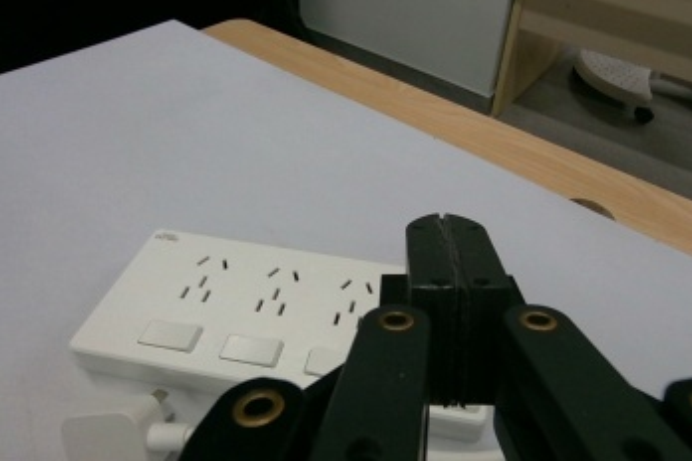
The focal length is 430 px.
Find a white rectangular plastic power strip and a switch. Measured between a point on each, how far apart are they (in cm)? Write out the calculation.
White rectangular plastic power strip: pixel (221, 312), depth ~ 23.3 cm
Switch: pixel (251, 350), depth ~ 21.8 cm
Gap in the image plane ~ 2.7 cm
Depth gap = 23.3 - 21.8 = 1.5 cm
Straight-line distance = sqrt(gap in the image plane**2 + depth gap**2) = sqrt(2.7**2 + 1.5**2) = 3.1 cm
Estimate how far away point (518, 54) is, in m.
1.433
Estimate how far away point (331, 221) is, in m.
0.318
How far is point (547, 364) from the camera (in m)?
0.061
